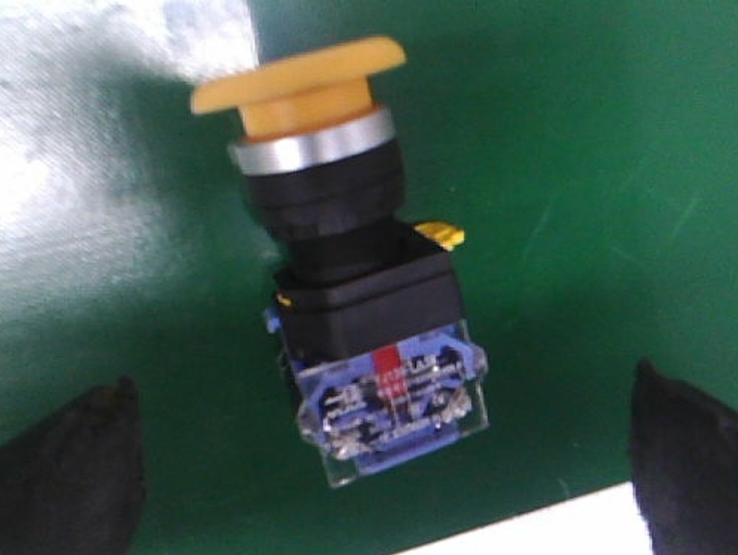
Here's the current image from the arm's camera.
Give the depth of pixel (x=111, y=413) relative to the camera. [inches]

3.7 inches

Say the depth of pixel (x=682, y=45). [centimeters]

15.5 centimeters

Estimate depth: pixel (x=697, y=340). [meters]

0.176 meters

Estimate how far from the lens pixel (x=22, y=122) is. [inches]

5.6 inches

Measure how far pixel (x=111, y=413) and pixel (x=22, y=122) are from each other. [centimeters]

7.6 centimeters

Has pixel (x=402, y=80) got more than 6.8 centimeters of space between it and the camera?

yes

